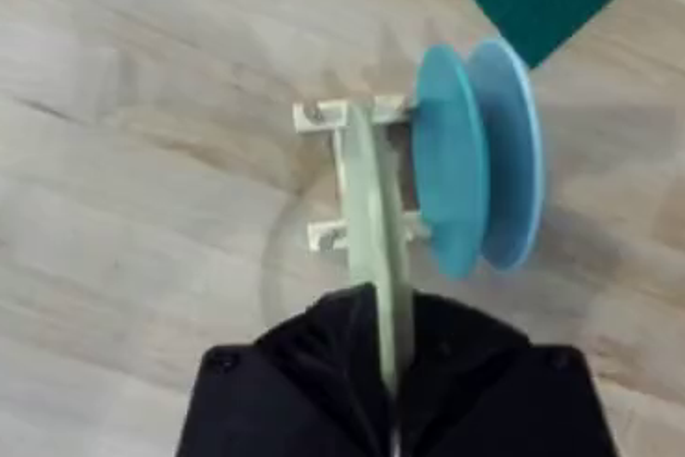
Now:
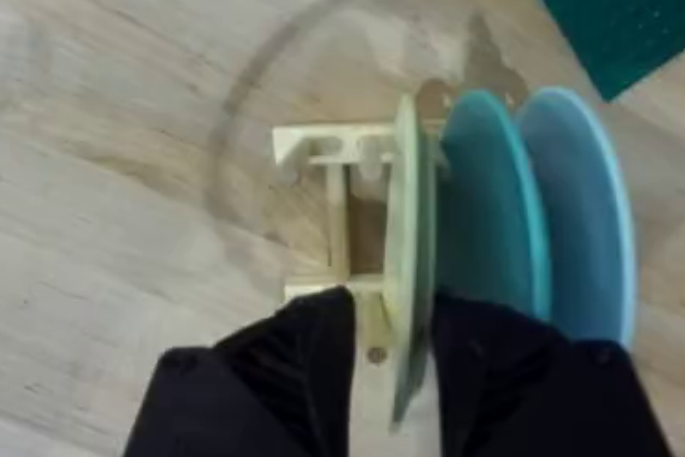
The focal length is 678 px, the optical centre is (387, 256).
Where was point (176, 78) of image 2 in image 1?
[225, 83]
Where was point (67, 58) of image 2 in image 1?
[147, 76]
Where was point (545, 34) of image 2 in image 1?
[481, 28]
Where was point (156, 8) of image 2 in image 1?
[209, 35]
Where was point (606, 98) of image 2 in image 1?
[531, 68]
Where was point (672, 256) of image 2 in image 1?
[599, 180]
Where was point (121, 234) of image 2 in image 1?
[188, 202]
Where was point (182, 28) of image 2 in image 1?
[228, 48]
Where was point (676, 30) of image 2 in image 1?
[571, 15]
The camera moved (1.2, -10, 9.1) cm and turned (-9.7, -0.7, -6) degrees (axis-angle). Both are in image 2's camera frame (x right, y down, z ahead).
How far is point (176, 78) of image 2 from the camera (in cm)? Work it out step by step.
In image 1: (225, 83)
Lens distortion: small
With the camera's turn undone = (225, 83) rotated by (9.7, 0.7, 6) degrees = (250, -62)
Shift in y = -62 - 78 = -140 px
Pixels from centre = -62 - 256 = -318 px
Depth = (focal length × move down - pixels from centre × move ahead) / shift = (678 × (-10) - (-318) × 9.1) / (-140) = (-6780 - (-2893.8)) / (-140) = -3886.2 / (-140) = 27.8 cm
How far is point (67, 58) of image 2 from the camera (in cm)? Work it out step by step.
In image 1: (147, 76)
Lens distortion: small
With the camera's turn undone = (147, 76) rotated by (9.7, 0.7, 6) degrees = (168, -79)
Shift in y = -79 - 58 = -137 px
Pixels from centre = -79 - 256 = -335 px
Depth = (focal length × move down - pixels from centre × move ahead) / shift = (678 × (-10) - (-335) × 9.1) / (-137) = (-6780 - (-3048.5)) / (-137) = -3731.5 / (-137) = 27.2 cm
